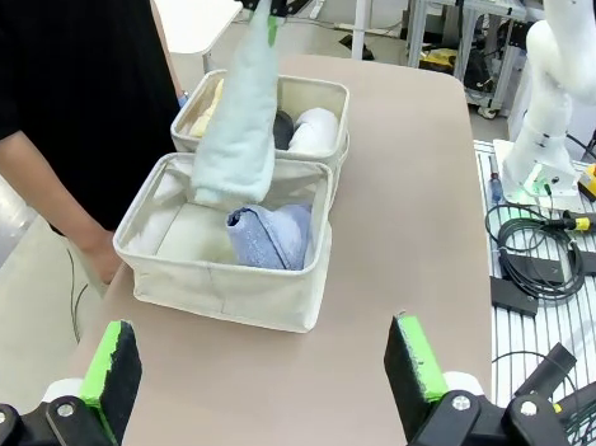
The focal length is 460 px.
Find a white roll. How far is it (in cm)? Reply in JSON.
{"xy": [314, 130], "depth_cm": 79.5}
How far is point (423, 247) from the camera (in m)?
0.732
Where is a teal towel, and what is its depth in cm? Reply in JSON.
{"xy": [238, 112], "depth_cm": 50.1}
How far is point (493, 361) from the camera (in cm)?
72.6
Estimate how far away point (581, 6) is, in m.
0.603
